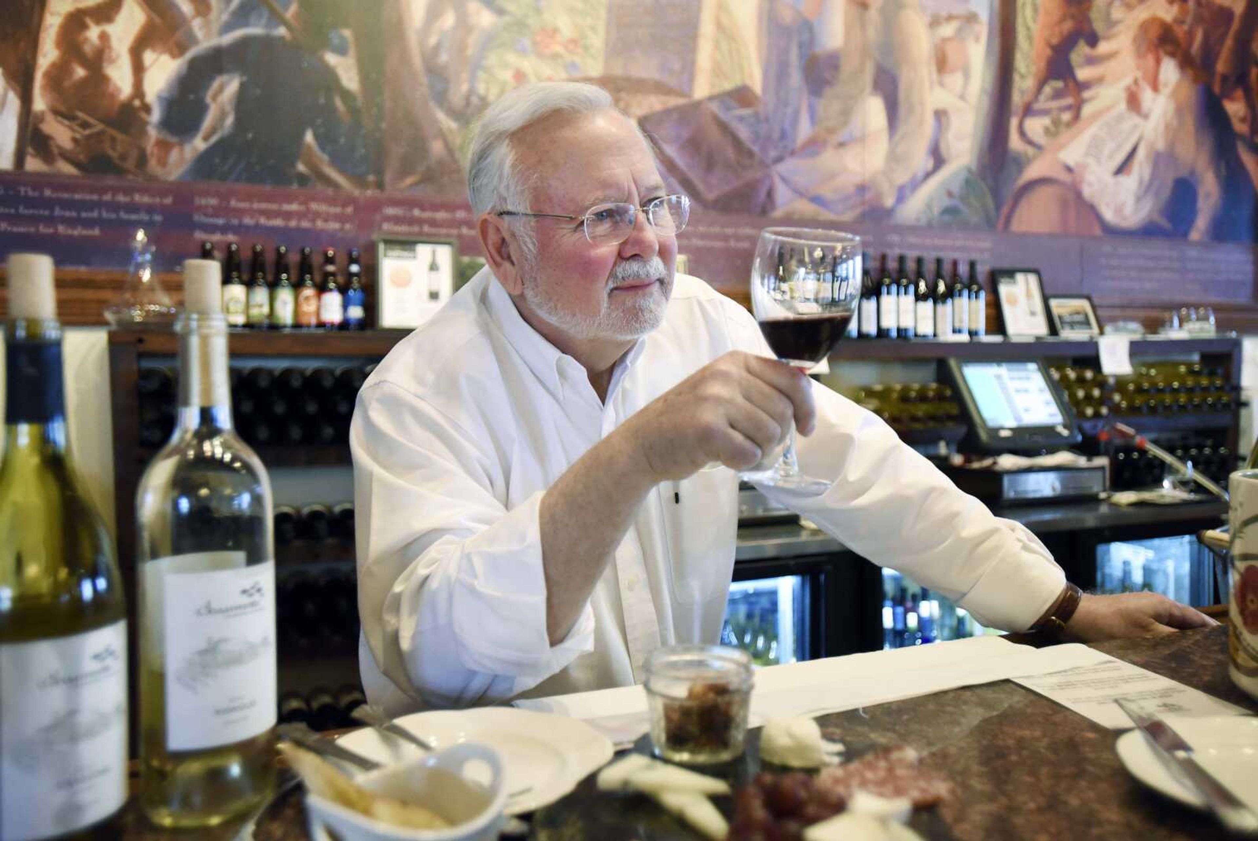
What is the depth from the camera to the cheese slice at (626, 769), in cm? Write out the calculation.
Edge pixels: (596, 786), (656, 760)
Actual size across the line of sight ≈ 5.9 cm
Size in pixels = √((656 − 596)² + (786 − 760)²) = 65 px
Focal length ≈ 890 px
Depth = focal length × actual size ÷ size in pixels = 890 × 5.9 ÷ 65 = 80.8 cm
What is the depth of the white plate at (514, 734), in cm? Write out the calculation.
Edge pixels: (341, 736), (593, 774)
Actual size across the line of sight ≈ 26.3 cm
Size in pixels = √((593 − 341)² + (774 − 736)²) = 255 px
Depth = focal length × actual size ÷ size in pixels = 890 × 26.3 ÷ 255 = 91.8 cm
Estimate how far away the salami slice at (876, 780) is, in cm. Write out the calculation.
Edge pixels: (818, 773), (951, 792)
Actual size across the line of sight ≈ 11.7 cm
Size in pixels = √((951 − 818)² + (792 − 773)²) = 134 px
Depth = focal length × actual size ÷ size in pixels = 890 × 11.7 ÷ 134 = 77.7 cm
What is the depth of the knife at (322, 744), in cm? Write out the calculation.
Edge pixels: (276, 727), (379, 766)
Actual size across the line of sight ≈ 10.4 cm
Size in pixels = √((379 − 276)² + (766 − 727)²) = 110 px
Depth = focal length × actual size ÷ size in pixels = 890 × 10.4 ÷ 110 = 84.1 cm
